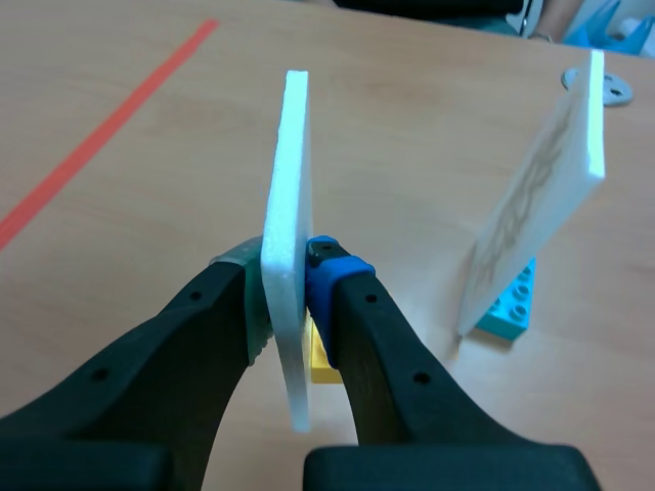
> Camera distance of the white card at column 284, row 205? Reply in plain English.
That's 8.6 centimetres.
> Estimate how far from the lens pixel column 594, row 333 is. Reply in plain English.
It's roughly 27.1 centimetres from the lens.
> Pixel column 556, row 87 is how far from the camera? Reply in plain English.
I'd estimate 46.0 centimetres.
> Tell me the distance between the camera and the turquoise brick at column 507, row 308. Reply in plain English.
Roughly 25.3 centimetres from the viewpoint.
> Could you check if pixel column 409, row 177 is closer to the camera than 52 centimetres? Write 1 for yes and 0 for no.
1
